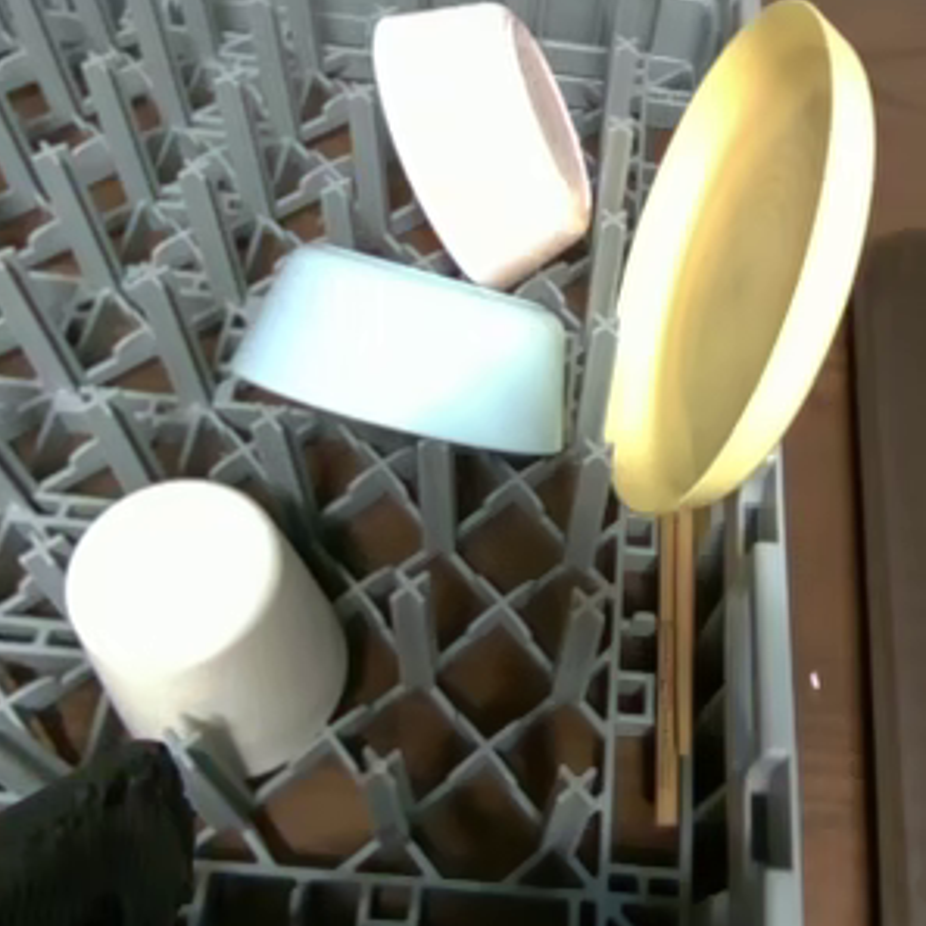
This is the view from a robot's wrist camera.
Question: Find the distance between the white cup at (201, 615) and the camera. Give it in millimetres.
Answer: ~274 mm

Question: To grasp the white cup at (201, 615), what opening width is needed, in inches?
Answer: ~2.5 in

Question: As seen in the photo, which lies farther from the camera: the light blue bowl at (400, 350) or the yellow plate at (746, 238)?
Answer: the yellow plate

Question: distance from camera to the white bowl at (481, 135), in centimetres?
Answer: ~36.6 cm

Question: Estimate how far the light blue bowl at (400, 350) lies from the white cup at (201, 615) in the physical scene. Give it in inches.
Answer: ~3.8 in

